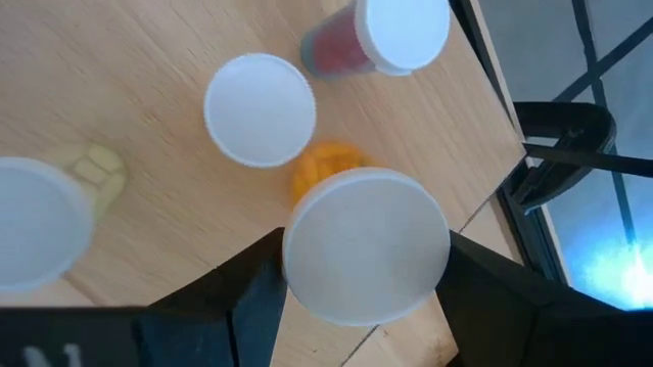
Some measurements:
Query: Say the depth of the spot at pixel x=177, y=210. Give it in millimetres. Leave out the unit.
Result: 132
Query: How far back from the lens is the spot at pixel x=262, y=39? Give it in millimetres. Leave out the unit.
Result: 131
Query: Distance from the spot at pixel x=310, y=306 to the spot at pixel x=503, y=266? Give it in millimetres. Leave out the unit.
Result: 49
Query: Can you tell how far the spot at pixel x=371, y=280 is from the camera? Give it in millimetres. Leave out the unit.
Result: 88
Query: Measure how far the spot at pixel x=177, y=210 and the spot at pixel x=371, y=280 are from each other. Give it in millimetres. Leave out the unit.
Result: 85
